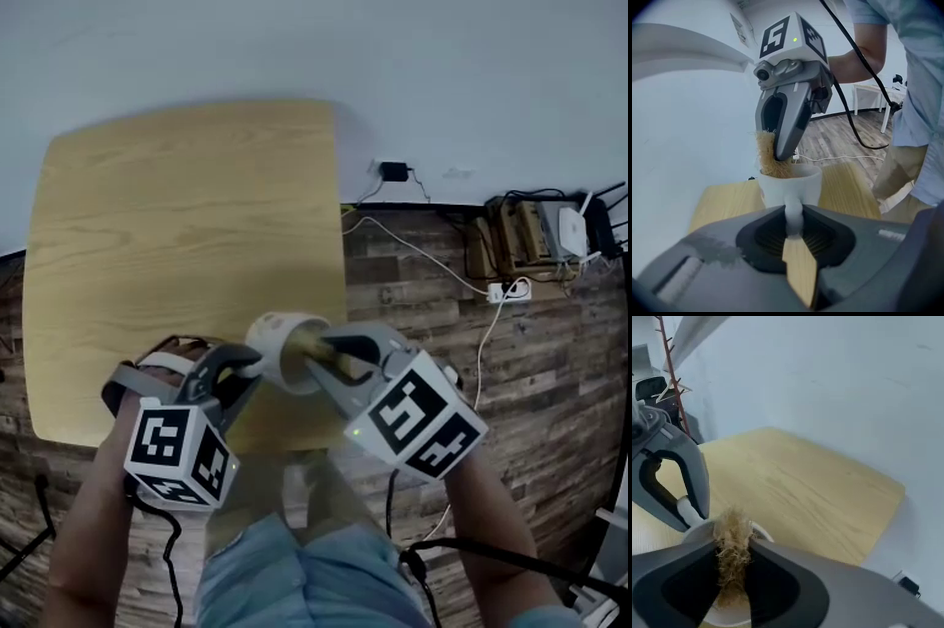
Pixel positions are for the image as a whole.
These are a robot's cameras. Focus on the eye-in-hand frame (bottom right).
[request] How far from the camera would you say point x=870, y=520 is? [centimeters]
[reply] Maybe 29.8 cm.
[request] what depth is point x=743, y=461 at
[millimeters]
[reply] Maybe 430 mm.
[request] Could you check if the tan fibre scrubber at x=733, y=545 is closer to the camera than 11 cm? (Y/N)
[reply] Y
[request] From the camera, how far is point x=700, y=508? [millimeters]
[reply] That's 136 mm.
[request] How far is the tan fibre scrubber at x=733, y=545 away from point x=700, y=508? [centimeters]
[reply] About 7.6 cm.
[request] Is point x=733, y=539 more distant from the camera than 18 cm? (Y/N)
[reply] N
